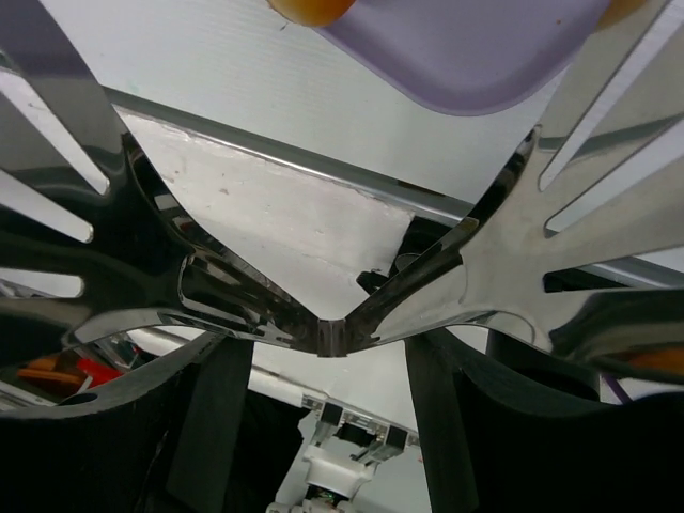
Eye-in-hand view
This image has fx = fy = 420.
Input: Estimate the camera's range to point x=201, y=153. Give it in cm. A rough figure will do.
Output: 26
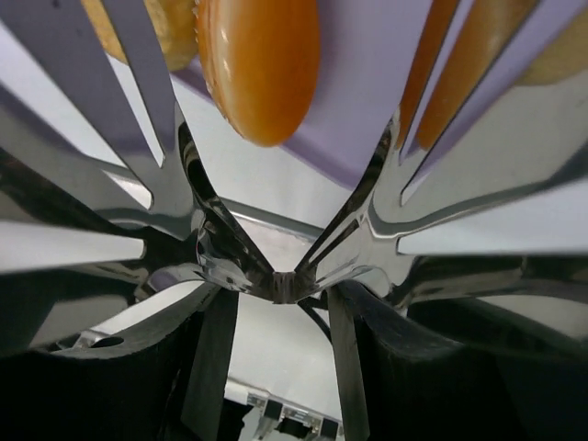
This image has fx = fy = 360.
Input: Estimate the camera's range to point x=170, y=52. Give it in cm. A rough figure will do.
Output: 16
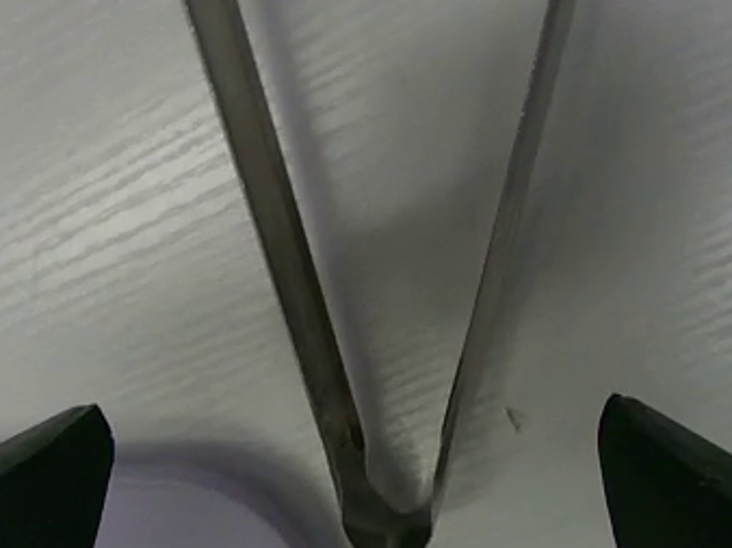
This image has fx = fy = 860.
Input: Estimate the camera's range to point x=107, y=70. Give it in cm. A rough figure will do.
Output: 19
